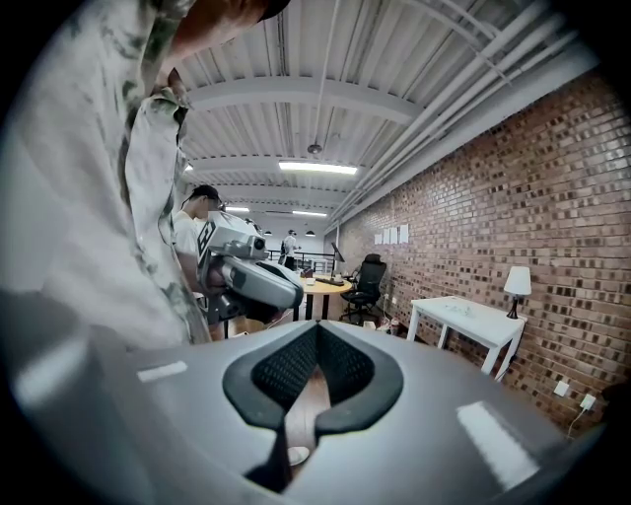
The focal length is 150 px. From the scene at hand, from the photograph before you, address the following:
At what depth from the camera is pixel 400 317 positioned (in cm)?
198.8

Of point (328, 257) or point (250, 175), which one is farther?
point (328, 257)

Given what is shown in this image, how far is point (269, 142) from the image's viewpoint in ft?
7.279

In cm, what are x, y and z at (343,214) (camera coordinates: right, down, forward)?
(93.1, -120.6, 514.9)

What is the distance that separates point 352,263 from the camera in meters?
4.500

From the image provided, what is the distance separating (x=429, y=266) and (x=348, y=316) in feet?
4.489

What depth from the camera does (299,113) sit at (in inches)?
62.69

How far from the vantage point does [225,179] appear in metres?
3.643

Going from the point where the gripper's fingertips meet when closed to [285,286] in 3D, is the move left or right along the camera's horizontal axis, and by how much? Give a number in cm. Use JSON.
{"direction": "left", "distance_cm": 2.3}

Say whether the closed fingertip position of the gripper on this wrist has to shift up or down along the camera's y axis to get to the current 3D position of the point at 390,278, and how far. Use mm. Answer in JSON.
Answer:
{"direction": "down", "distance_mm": 474}

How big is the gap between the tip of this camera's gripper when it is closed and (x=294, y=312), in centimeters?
200.3

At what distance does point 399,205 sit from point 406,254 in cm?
85.4

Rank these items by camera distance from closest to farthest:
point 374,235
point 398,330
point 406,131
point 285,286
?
point 285,286
point 406,131
point 398,330
point 374,235

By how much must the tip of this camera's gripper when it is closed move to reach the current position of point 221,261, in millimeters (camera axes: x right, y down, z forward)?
(-108, -37, 53)

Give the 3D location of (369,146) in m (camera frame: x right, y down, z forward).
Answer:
(0.878, -1.728, 2.153)

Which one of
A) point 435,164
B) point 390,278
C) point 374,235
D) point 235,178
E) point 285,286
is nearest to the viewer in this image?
point 285,286

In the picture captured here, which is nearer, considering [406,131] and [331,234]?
[406,131]

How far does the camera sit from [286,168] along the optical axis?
2.049 m

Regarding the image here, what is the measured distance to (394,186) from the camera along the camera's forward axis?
238.5 cm

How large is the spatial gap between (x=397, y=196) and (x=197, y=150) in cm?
397.4

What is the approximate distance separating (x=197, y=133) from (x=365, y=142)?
9.327 feet

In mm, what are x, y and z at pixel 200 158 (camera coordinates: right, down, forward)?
(-2588, -2000, 2487)

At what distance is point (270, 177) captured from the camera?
3.615 meters

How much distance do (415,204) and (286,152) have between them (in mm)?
2427

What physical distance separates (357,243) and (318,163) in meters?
2.776

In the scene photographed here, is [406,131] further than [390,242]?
No

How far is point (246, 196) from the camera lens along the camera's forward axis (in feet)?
13.708
